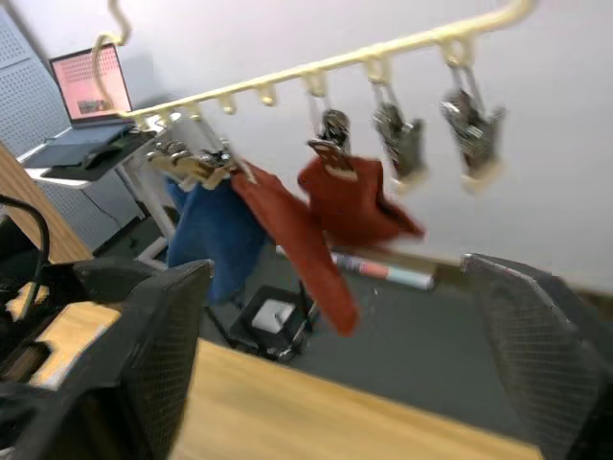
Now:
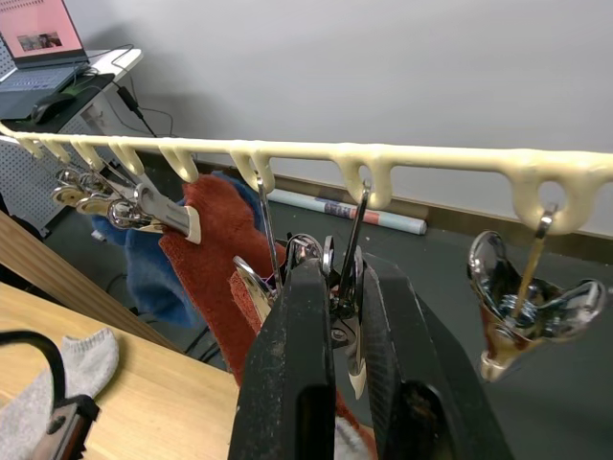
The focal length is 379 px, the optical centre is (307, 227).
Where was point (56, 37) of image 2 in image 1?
[110, 102]
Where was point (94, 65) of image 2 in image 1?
[139, 125]
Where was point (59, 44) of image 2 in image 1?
[112, 108]
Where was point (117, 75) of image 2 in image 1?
[158, 132]
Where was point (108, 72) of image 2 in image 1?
[151, 130]
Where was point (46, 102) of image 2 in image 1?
[96, 151]
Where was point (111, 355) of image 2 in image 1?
hidden
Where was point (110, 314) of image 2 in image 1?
hidden
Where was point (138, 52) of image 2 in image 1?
[178, 115]
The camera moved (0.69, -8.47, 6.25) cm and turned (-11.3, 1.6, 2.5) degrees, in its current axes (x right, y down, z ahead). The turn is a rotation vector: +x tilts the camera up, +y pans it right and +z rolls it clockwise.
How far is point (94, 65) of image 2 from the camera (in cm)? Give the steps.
In image 1: (139, 125)
Lens distortion: small
With the camera's turn undone = (139, 125) rotated by (11.3, -1.6, -2.5) degrees = (106, 46)
Disparity in y = 46 - 65 = -19 px
Pixels from centre = 46 - 227 = -181 px
Depth = (focal length * move down - pixels from centre * move ahead) / disparity = (379 * (-8.47) - (-181) * 6.25) / (-19) = (-3210.13 - (-1131.25)) / (-19) = -2078.88 / (-19) = 109.4 cm
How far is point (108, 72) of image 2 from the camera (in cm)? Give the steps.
In image 1: (151, 130)
Lens distortion: small
With the camera's turn undone = (151, 130) rotated by (11.3, -1.6, -2.5) degrees = (120, 51)
Disparity in y = 51 - 72 = -21 px
Pixels from centre = 51 - 227 = -176 px
Depth = (focal length * move down - pixels from centre * move ahead) / disparity = (379 * (-8.47) - (-176) * 6.25) / (-21) = (-3210.13 - (-1100)) / (-21) = -2110.13 / (-21) = 100.5 cm
